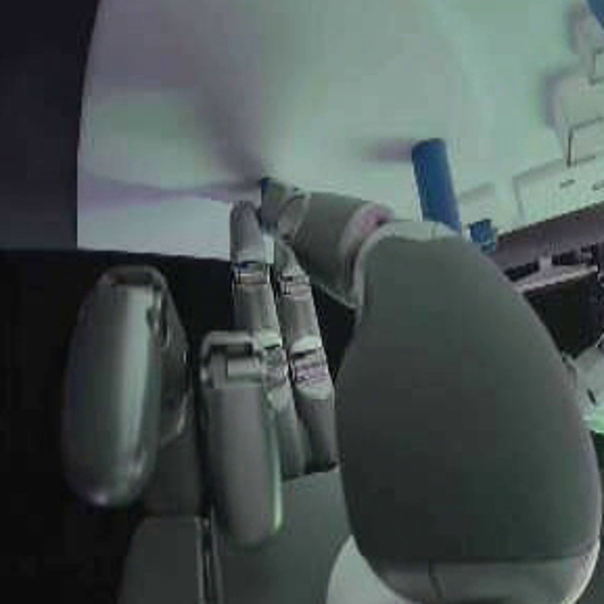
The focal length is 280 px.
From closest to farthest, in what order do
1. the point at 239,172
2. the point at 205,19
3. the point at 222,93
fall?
the point at 205,19, the point at 222,93, the point at 239,172

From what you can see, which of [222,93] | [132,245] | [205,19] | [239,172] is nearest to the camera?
[205,19]

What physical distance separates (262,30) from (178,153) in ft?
0.174

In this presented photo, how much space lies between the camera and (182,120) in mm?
84

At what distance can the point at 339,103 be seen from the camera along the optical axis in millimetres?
88

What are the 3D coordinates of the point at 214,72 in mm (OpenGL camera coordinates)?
(-27, 52, -69)

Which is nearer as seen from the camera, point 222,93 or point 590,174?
point 222,93

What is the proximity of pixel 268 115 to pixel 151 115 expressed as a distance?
0.039m

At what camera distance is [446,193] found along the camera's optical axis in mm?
100

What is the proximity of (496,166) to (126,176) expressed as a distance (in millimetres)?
199

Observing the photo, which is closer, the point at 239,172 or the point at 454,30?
the point at 454,30

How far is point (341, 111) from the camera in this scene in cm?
9.1

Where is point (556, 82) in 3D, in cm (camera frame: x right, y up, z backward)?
(10.6, 7.9, -7.3)

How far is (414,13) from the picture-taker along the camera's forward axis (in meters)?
0.057

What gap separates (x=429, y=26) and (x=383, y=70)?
1.9 cm

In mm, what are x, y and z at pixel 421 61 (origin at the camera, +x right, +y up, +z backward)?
(36, 63, -72)

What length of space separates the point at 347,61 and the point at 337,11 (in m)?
0.016

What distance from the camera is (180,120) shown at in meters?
0.084

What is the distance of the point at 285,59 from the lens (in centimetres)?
7.0

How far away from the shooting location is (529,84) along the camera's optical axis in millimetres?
78

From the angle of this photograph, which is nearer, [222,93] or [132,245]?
[222,93]

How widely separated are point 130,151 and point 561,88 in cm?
17.9

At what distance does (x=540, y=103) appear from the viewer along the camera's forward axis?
8.6cm
